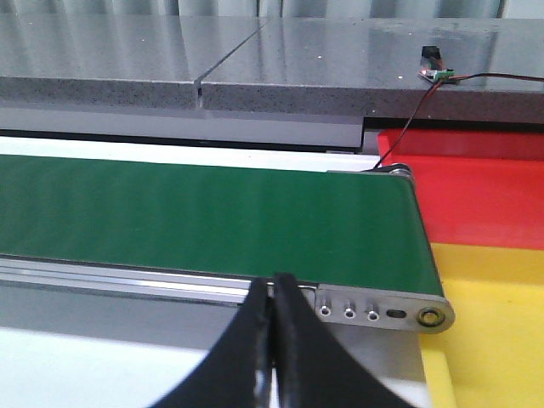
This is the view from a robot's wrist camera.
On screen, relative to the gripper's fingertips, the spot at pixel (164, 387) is lower.
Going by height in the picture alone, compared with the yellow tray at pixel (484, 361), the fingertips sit higher.
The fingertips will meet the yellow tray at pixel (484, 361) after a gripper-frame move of 141mm to the right, 131mm down and 122mm forward.
